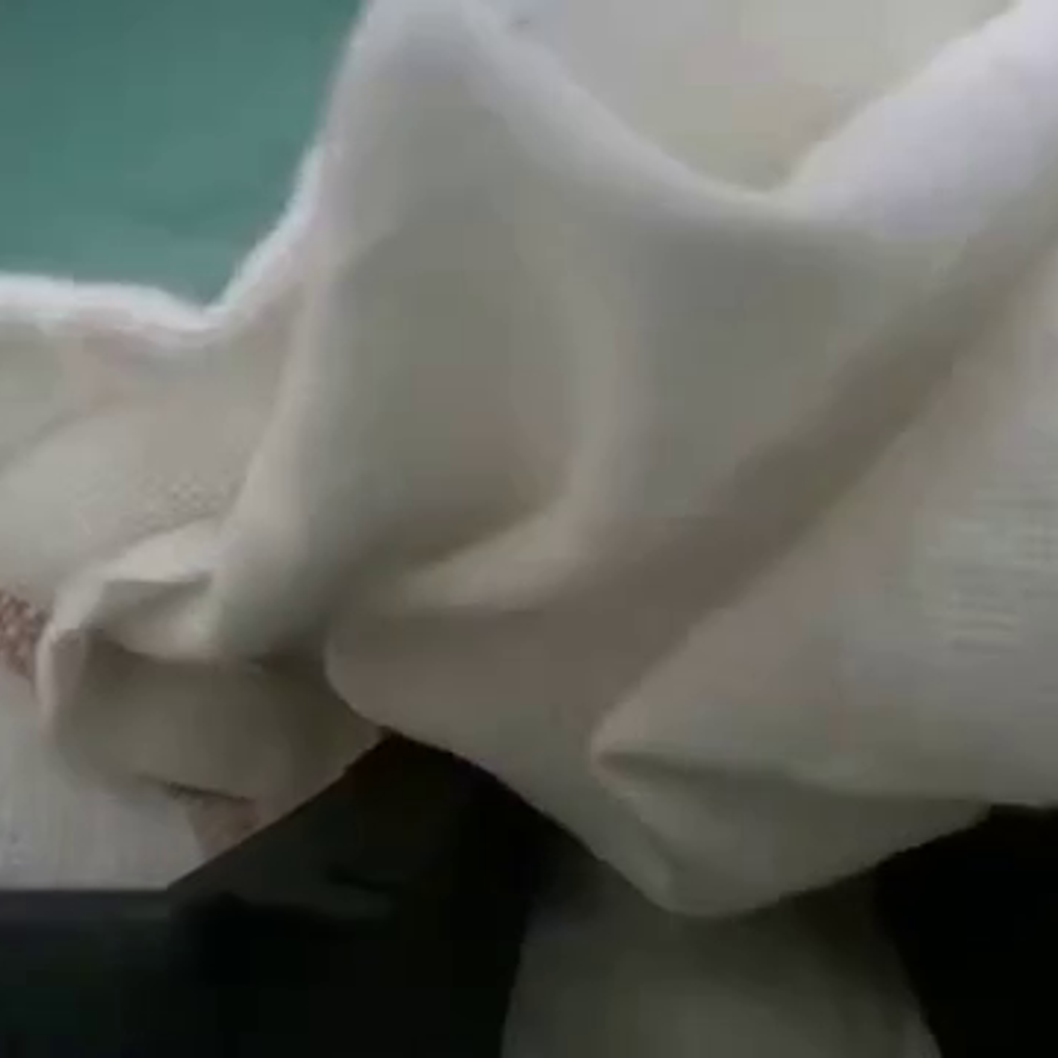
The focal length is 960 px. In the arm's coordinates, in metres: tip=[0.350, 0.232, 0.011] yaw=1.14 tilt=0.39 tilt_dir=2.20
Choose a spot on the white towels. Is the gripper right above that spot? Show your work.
White towels: at (830, 442)
Where the gripper would land: (687, 702)
Gap right in the image ~ -0.005 m (measured parallel to the ground, though from here the point appears right of the landing spot)
Gap up in the image ~ 0.025 m
Image right, in the arm's axes = (cos(yaw), sin(yaw)) = (cos(1.14), sin(1.14)) = (0.418, 0.909)
Image up, in the arm's axes = (-sin(yaw), cos(yaw)) = (-0.909, 0.418)
Move = gap right * image right + gap up * image up = -0.005 * (0.418, 0.909) + 0.025 * (-0.909, 0.418) = (-0.025, 0.006) m
New position = tip + move = (0.350, 0.232) + (-0.025, 0.006) = (0.325, 0.238) m
Distance to move = sqrt((-0.025)**2 + 0.006**2) = 0.026 m
Lined up (within 0.02 m)? 0.026 >= 0.02, so no
